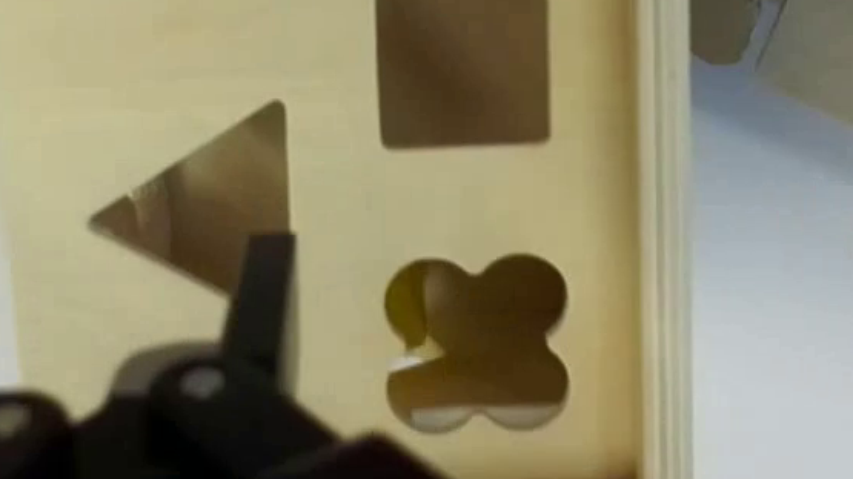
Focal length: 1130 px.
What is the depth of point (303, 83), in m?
0.220
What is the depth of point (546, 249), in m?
0.231
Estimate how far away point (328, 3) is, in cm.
21.6
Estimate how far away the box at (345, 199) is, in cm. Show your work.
Actual span: about 13.6 cm
Opposite edges: (7, 217), (685, 182)
Span in pixels = sqrt((685 - 7)^2 + (217 - 182)^2) = 679 px
Distance = focal length * actual span / span in pixels = 1130 * 13.6 / 679 = 22.6 cm
